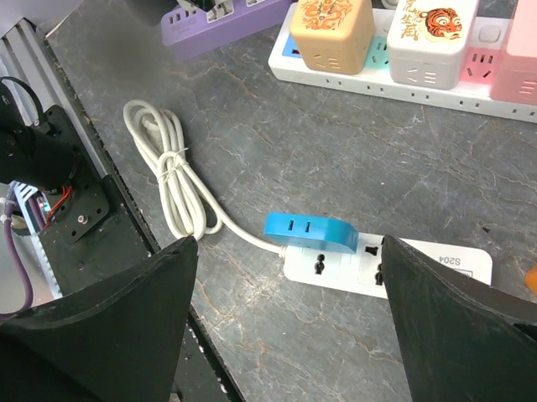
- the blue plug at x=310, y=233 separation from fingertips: 4 inches.
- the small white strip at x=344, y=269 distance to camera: 12 inches.
